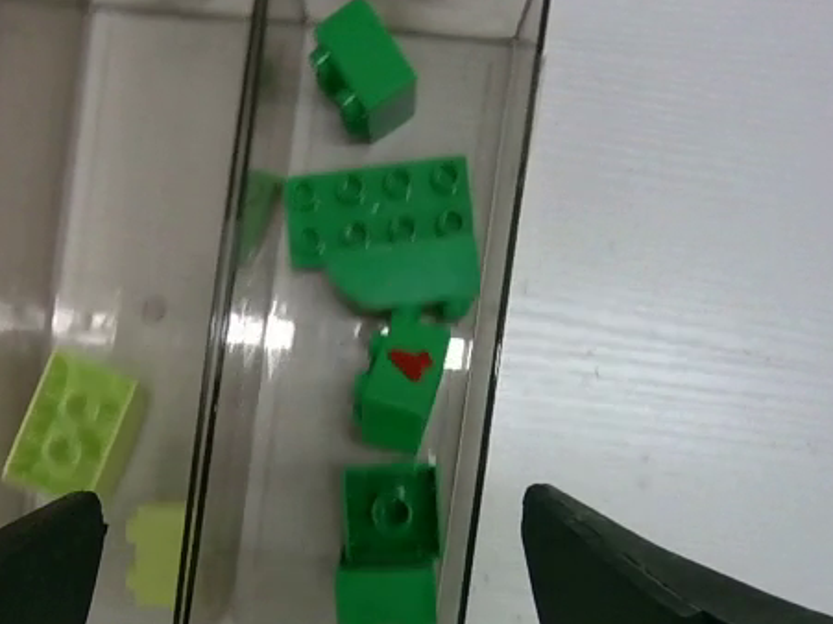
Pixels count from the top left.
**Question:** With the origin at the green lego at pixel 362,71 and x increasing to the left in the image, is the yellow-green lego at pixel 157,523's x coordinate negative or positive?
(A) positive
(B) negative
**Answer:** A

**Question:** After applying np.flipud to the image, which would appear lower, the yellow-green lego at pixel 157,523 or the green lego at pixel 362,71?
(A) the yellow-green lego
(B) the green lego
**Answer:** B

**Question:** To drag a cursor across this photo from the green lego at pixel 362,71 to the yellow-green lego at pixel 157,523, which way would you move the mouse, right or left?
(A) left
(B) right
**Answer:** A

